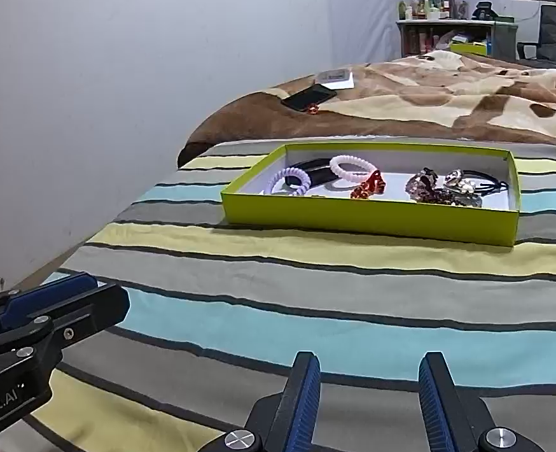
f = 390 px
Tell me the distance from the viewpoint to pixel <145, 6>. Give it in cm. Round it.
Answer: about 142 centimetres
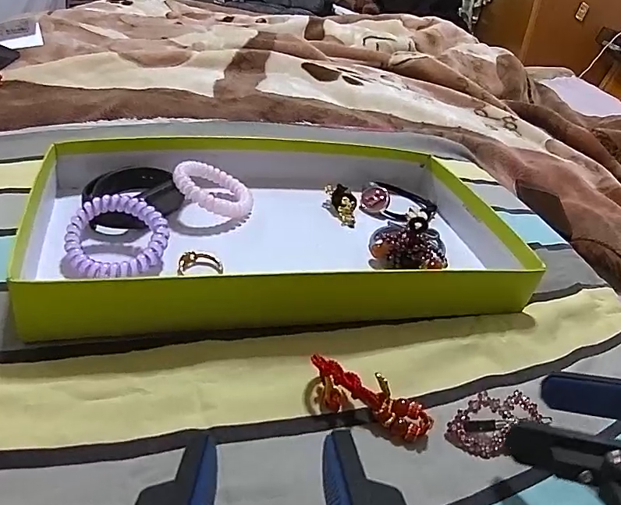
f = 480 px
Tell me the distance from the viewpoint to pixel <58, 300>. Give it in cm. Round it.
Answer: about 17 centimetres
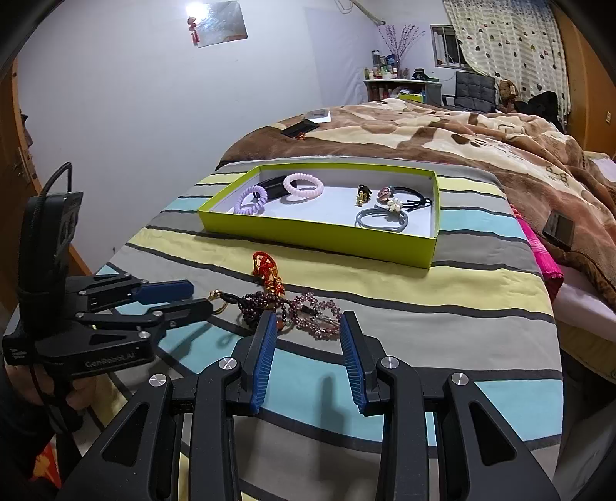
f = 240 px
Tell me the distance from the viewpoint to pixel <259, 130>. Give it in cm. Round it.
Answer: about 88 centimetres
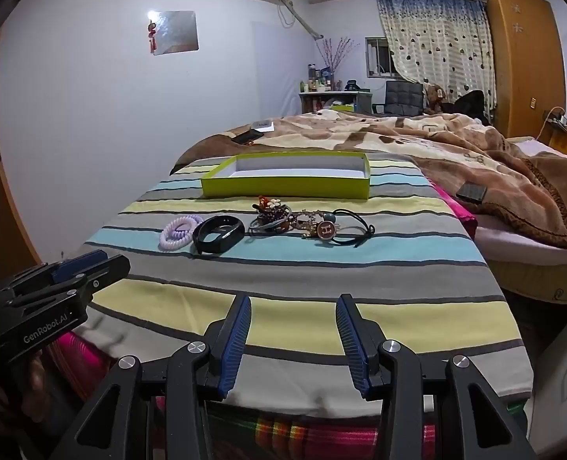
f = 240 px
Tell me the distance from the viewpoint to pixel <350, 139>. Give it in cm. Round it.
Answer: about 96 centimetres
